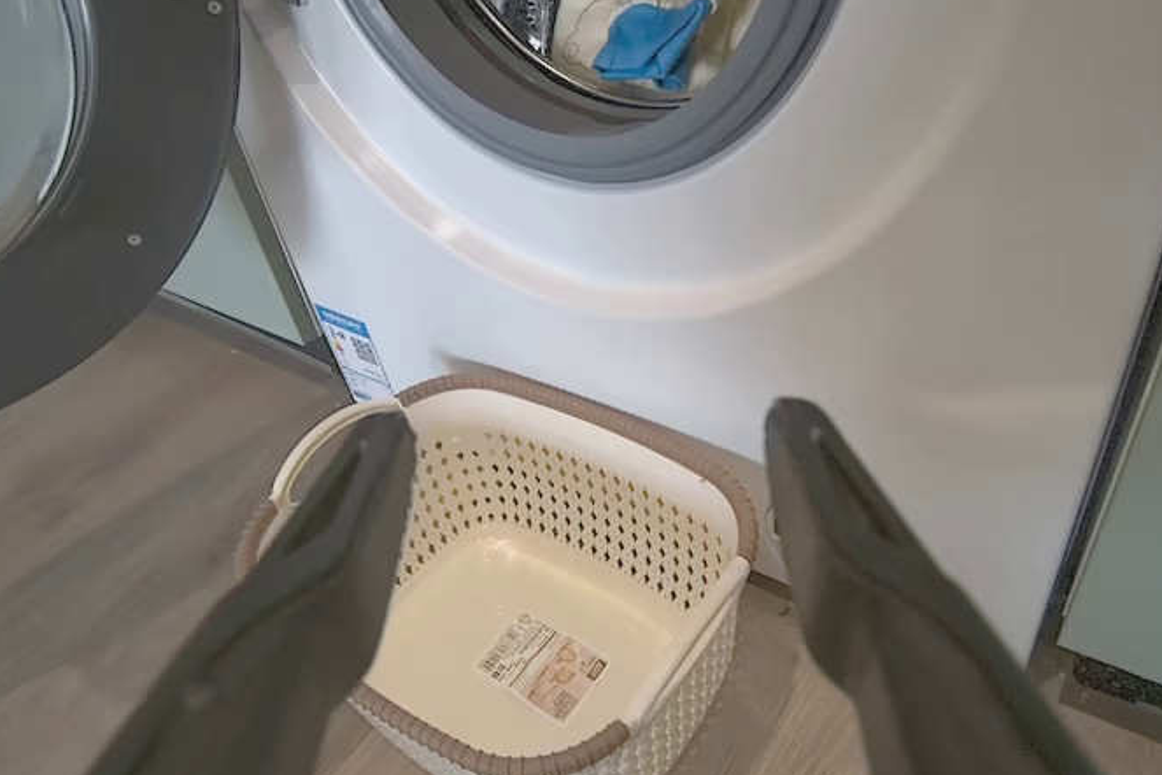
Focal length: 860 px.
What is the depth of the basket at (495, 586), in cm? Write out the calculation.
True size ≈ 23.8 cm
Edge pixels: (395, 744), (609, 409)
Apparent size = √((609 - 395)² + (744 - 409)²) = 398 px
Distance = focal length · true size / apparent size = 860 · 23.8 / 398 = 51.4 cm
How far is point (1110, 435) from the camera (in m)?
0.37
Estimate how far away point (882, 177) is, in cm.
36.4
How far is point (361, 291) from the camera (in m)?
0.68
